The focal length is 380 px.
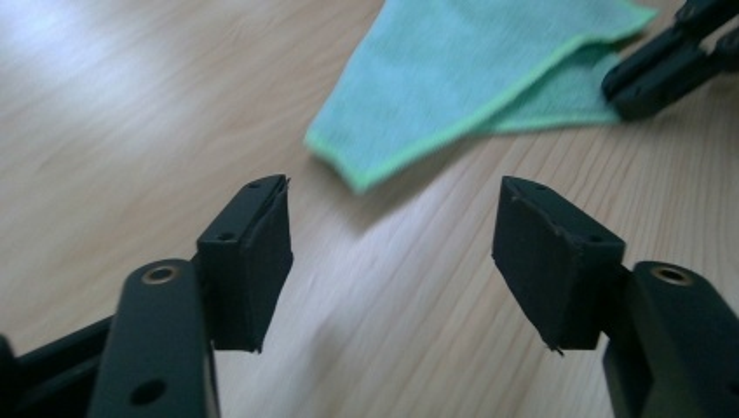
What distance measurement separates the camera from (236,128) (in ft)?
0.649

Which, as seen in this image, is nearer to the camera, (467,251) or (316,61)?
(467,251)

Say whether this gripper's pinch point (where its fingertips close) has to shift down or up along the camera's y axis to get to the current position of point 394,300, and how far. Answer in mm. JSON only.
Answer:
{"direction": "down", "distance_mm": 35}

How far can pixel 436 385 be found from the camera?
0.448 feet

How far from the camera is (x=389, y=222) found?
0.560 feet

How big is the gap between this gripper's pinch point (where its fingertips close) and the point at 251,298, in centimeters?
5.2

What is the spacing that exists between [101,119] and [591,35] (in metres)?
0.278

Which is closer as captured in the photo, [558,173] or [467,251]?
[467,251]

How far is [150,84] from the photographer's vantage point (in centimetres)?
21.4

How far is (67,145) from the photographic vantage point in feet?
0.626

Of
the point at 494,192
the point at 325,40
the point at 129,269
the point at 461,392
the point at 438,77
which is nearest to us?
the point at 461,392

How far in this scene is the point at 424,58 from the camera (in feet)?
0.708

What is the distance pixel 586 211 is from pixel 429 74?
0.356ft

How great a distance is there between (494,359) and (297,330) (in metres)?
0.075

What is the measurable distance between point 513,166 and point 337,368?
4.93 inches

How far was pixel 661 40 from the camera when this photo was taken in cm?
18.9

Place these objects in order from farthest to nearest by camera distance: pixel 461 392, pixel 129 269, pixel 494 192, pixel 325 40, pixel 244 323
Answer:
1. pixel 325 40
2. pixel 494 192
3. pixel 129 269
4. pixel 461 392
5. pixel 244 323

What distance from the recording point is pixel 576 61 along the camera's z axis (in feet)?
0.705

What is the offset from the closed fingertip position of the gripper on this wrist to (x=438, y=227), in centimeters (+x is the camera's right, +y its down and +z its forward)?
(2.1, 0.6, 5.8)

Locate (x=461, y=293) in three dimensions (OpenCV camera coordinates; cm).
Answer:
(3.7, 3.4, 15.4)

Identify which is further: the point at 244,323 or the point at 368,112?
the point at 368,112

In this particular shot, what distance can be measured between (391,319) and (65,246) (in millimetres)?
144

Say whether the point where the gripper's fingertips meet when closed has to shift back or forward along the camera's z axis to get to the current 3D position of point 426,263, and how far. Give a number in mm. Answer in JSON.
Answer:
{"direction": "forward", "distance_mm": 49}

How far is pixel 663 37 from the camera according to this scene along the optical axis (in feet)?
0.620

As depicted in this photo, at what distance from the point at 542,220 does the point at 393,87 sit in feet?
0.465

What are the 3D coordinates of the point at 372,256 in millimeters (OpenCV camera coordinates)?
(1, 20, 162)

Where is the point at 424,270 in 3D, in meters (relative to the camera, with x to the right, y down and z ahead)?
(0.023, 0.026, 0.159)
